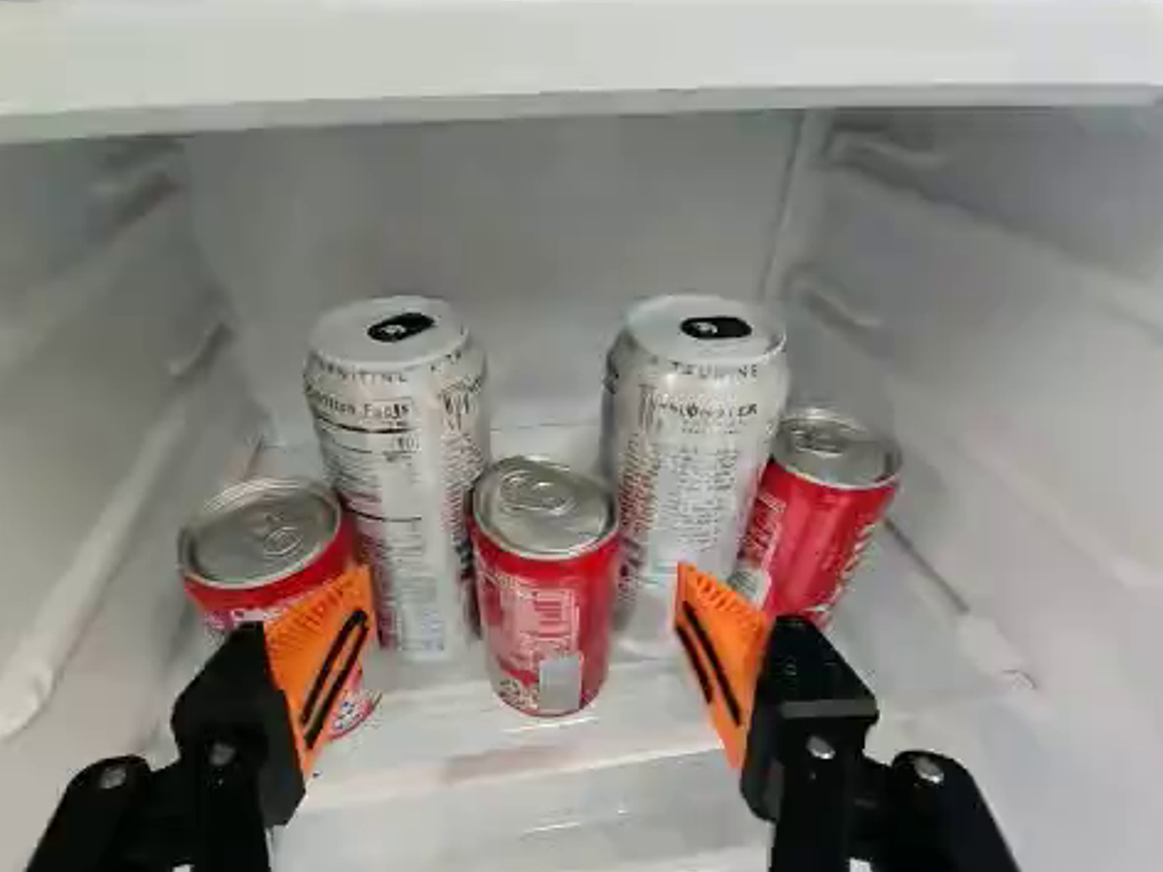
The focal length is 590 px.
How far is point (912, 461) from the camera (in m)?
0.319
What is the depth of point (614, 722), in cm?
24.6
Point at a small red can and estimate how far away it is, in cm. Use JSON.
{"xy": [545, 538], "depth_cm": 20.0}
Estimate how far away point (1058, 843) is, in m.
0.254
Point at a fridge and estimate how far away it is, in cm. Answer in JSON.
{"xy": [48, 188], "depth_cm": 21.5}
